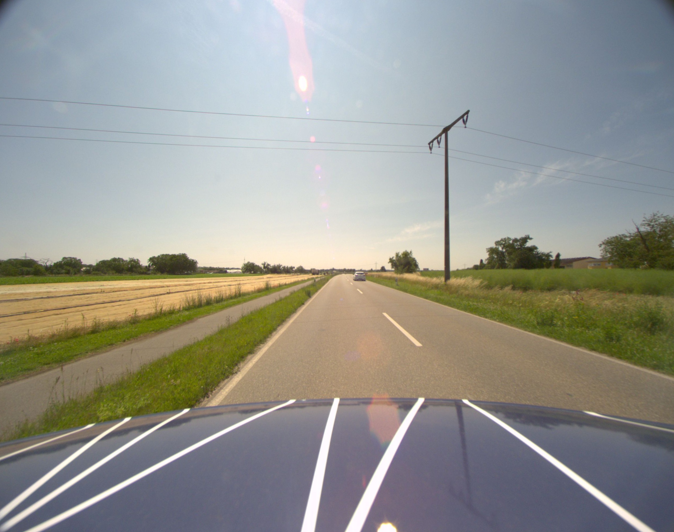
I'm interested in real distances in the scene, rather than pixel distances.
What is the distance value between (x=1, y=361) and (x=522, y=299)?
15900mm

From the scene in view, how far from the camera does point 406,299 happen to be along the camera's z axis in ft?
47.1

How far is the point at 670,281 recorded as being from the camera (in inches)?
629

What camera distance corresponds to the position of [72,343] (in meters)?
7.30

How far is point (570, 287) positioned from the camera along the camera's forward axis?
15.1 metres

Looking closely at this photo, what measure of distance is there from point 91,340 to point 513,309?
14.1 m

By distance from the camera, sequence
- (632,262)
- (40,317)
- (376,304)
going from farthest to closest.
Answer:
(632,262)
(40,317)
(376,304)

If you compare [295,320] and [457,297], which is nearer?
[295,320]

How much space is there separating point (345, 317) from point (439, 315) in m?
3.68

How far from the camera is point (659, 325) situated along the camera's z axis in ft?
18.0

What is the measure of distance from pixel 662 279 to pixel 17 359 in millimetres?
31308

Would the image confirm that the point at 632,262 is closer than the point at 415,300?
No

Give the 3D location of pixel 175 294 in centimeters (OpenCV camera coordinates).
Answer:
(-1648, 291, 2548)

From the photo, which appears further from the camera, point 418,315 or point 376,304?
point 376,304

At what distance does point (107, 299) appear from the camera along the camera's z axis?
22.0 meters

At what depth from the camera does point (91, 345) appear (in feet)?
22.9

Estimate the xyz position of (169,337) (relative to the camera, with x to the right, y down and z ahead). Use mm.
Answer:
(-5641, 2404, 8397)

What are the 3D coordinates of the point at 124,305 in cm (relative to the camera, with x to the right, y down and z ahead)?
(-1538, 288, 1807)

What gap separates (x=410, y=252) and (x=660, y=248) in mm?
35813

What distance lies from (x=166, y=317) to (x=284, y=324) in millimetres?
7138

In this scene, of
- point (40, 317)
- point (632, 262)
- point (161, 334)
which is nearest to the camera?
point (161, 334)

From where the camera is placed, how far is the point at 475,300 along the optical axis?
1121cm

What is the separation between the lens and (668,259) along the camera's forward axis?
30.5 meters
